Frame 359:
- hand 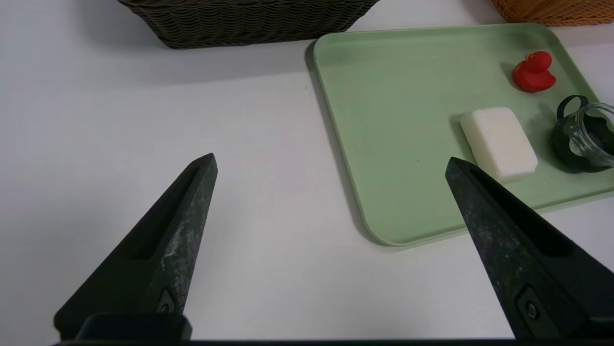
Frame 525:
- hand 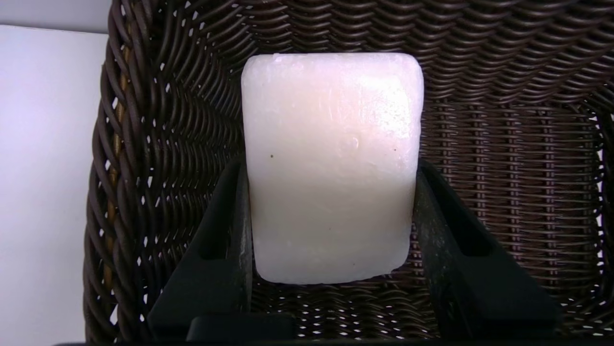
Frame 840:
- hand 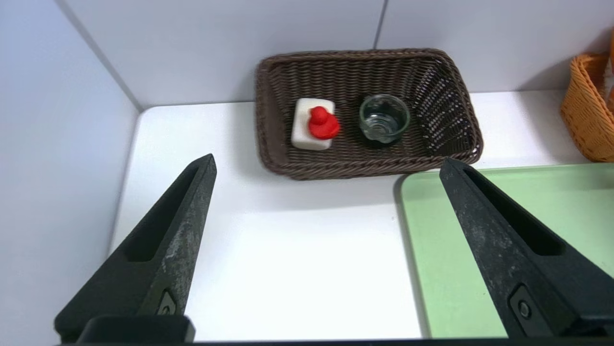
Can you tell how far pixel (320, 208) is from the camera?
46.8 centimetres
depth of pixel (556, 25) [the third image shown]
44.8 centimetres
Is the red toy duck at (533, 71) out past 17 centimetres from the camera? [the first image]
yes
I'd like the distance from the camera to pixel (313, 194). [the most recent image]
47.9 centimetres
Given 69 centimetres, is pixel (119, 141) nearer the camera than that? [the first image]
yes
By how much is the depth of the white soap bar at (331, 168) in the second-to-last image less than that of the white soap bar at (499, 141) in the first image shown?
22.8 centimetres
